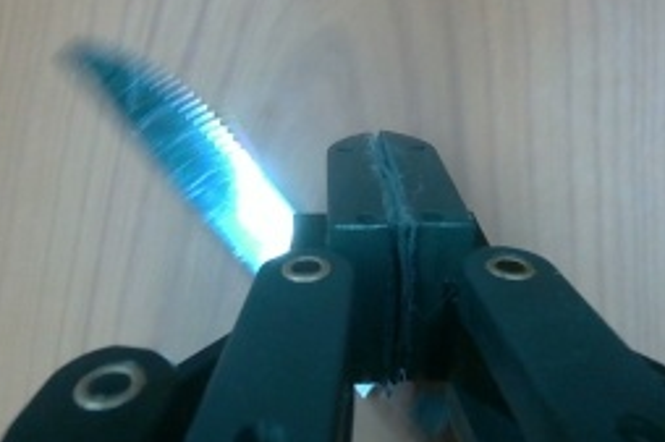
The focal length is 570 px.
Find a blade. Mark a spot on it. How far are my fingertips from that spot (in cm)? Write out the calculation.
Where the fingertips would meet: at (371, 195), depth ~ 10.8 cm
Blade: at (208, 166), depth ~ 12.0 cm
Forward = object depth - fingertip depth = 12.0 - 10.8 = 1.2 cm
Right of the fingertips ~ -3.4 cm
Down from the fingertips ~ -0.7 cm
Distance = sqrt(forward**2 + right**2 + down**2) = sqrt(1.2**2 + (-3.4)**2 + (-0.7)**2) = 3.7 cm
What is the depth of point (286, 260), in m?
0.08
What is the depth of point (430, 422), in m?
0.10
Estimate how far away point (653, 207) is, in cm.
10.1
